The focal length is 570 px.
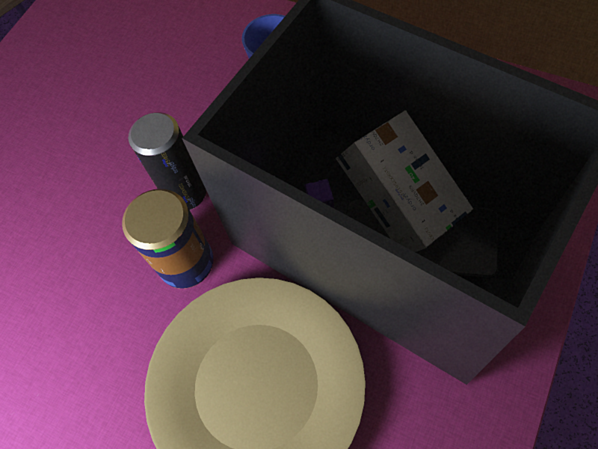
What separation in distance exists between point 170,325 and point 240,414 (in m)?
0.120

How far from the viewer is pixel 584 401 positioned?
4.750ft

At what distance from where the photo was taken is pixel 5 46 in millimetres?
842

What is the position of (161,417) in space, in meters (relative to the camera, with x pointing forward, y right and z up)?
(0.579, -0.139, -0.194)

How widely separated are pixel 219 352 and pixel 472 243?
0.291 m

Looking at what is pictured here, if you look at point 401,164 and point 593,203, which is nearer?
point 401,164

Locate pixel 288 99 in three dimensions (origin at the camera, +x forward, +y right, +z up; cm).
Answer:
(59.5, -1.0, 12.9)

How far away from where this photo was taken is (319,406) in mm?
581

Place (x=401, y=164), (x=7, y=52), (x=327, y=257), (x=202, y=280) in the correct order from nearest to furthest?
(x=327, y=257)
(x=401, y=164)
(x=202, y=280)
(x=7, y=52)

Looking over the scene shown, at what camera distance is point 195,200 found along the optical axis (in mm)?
683

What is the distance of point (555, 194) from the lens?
570mm

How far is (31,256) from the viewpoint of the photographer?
2.261 ft

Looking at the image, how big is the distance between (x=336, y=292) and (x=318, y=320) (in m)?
0.046

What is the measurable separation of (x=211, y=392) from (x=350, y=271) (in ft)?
0.697

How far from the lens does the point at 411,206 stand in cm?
54.4

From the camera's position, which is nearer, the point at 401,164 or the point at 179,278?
the point at 401,164

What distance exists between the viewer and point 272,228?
53.4cm
